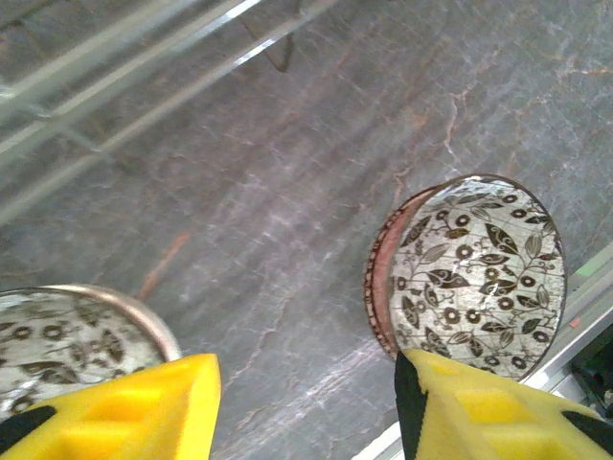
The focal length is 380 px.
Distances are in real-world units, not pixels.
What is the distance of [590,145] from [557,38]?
8.9cm

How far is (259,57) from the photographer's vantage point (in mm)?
263

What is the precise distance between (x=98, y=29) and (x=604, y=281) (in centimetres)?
41.2

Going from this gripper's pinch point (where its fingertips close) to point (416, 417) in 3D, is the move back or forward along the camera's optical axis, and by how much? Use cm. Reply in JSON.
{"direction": "back", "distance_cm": 1.7}

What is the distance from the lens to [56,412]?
0.212 feet

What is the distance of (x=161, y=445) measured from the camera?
0.062 m

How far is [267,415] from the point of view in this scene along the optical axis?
251 millimetres

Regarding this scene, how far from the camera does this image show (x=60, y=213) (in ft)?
0.785

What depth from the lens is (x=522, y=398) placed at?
0.217 feet

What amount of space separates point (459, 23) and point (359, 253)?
0.638ft

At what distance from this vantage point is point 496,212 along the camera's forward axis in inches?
8.67

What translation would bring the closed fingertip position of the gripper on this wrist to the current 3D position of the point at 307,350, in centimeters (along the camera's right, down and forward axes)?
(0.3, 4.7, 16.4)

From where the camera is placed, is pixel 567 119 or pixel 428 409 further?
pixel 567 119

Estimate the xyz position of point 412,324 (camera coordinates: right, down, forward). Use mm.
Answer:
(67, 57, 228)

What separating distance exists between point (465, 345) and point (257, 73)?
0.225m

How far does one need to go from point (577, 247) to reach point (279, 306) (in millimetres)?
236

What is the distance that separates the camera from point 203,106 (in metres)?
0.256

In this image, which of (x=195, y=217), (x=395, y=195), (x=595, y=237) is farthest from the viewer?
(x=595, y=237)

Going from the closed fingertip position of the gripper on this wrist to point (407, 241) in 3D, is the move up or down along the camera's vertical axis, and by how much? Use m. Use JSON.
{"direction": "up", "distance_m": 0.028}

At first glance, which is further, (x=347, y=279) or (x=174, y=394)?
(x=347, y=279)

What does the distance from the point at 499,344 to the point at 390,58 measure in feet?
0.686

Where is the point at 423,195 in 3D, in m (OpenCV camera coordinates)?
(0.066, -0.019, 0.204)

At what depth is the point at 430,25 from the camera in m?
0.284

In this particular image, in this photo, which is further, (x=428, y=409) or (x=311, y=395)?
(x=311, y=395)

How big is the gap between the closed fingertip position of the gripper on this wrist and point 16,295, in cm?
13.8

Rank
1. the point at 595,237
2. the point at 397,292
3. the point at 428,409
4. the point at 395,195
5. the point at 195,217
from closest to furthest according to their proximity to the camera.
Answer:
the point at 428,409
the point at 397,292
the point at 195,217
the point at 395,195
the point at 595,237

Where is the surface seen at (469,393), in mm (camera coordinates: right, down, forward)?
(31, 30, 69)
